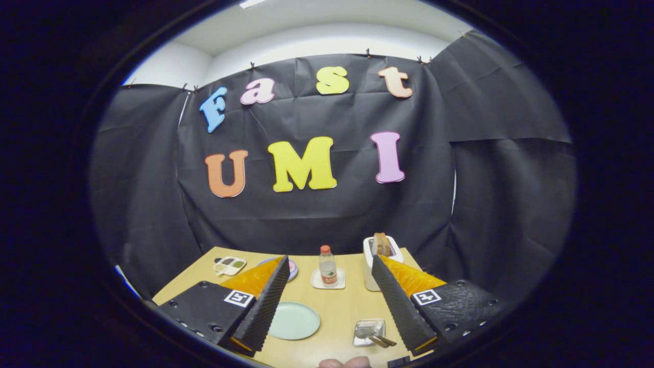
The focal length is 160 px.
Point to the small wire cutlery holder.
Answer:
(368, 331)

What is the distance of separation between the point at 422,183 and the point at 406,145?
26.5 cm

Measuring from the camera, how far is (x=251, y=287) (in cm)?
7.6

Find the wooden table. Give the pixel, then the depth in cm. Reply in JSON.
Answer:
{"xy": [336, 302], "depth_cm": 43.0}

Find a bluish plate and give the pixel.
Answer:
(292, 269)

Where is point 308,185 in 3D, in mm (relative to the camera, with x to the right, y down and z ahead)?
(-123, -10, 878)

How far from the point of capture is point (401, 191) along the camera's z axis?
87.2 cm

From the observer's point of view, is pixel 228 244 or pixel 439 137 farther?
pixel 228 244

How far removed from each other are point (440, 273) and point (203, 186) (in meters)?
1.74

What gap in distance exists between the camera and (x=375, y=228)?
2.949 feet

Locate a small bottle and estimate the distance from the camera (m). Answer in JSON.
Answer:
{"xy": [327, 266], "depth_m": 0.488}

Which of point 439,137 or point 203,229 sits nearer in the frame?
point 439,137

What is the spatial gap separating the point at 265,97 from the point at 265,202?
729 mm

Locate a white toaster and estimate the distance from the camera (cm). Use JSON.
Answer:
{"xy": [367, 271], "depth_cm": 47.4}

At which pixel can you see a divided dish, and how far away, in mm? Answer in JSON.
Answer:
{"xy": [230, 266], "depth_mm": 600}

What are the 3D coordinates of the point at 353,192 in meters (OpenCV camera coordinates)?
(0.114, 0.034, 0.873)

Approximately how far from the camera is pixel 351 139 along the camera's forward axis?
85.3 cm

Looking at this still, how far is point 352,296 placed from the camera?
45.7 cm

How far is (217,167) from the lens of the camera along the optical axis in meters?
0.84

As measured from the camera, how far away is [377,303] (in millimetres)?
396

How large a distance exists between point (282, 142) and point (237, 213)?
1.817 ft

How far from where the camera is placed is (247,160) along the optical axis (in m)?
0.85
